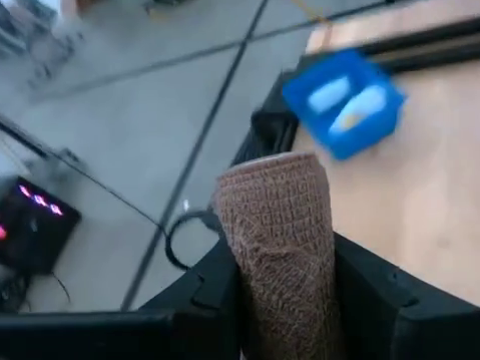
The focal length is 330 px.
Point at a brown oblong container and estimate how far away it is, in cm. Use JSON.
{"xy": [281, 250], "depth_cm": 7.8}
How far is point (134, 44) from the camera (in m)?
3.762
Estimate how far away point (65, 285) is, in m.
1.918
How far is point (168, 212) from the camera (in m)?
1.873
